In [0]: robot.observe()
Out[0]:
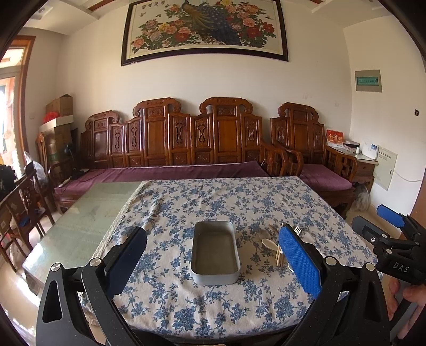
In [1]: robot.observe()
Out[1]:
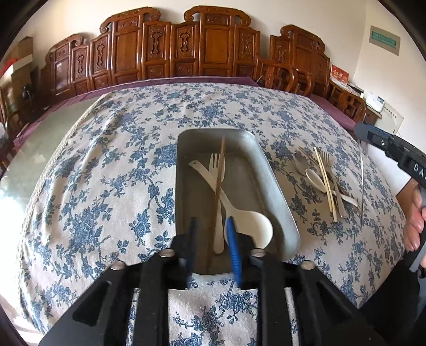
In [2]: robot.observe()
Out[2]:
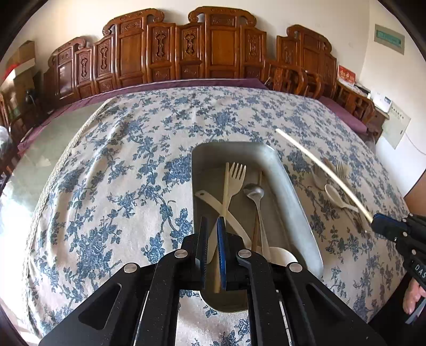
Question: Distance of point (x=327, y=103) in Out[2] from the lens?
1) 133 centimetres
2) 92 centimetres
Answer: 2

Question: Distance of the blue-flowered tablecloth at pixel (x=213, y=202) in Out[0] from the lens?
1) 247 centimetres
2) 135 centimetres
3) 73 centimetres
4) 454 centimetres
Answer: 3

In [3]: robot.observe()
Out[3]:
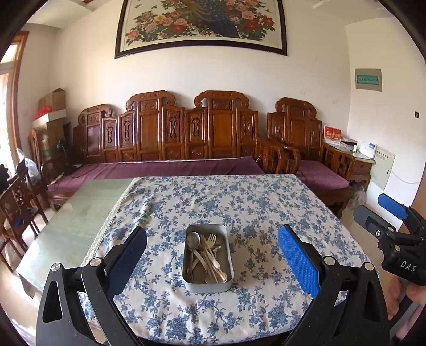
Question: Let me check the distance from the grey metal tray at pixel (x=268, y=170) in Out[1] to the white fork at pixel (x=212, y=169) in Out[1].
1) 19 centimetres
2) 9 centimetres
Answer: 2

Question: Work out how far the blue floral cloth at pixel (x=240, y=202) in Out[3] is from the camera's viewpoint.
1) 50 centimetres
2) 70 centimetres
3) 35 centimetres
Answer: 2

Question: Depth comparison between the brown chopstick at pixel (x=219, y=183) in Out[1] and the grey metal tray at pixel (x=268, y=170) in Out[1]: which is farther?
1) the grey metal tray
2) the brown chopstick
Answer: 2

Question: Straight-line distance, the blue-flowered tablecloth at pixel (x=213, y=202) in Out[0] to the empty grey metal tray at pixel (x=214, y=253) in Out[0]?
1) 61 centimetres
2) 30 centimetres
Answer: 2

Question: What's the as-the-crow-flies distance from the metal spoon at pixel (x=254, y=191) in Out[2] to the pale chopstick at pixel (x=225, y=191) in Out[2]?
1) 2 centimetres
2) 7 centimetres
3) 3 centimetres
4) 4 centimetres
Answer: 4

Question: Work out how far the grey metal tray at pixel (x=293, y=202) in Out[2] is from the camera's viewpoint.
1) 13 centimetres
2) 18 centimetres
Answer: 2

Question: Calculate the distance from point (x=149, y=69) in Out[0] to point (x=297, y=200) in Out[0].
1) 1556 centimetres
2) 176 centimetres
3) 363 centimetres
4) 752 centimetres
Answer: 2

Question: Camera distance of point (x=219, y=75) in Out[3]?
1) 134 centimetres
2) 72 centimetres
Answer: 1

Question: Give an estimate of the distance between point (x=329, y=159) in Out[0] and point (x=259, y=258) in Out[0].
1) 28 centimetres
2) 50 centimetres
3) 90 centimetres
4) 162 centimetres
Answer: 4

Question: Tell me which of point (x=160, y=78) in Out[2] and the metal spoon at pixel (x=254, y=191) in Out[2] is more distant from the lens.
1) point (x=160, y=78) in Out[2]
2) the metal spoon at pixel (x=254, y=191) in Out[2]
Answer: 1

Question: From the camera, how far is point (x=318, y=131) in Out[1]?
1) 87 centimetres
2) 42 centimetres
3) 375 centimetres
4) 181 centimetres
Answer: 2

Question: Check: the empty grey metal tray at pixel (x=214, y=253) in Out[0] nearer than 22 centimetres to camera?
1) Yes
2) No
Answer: 2

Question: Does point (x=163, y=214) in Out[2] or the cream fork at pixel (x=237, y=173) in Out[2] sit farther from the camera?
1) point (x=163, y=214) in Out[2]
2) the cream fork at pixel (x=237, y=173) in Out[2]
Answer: 2

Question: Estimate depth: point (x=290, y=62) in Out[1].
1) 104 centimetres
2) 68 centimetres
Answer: 1

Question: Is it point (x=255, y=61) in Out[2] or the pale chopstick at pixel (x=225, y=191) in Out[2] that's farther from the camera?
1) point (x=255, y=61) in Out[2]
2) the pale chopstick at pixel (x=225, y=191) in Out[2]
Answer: 1

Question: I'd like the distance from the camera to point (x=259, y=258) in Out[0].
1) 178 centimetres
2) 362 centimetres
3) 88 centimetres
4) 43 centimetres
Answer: 4

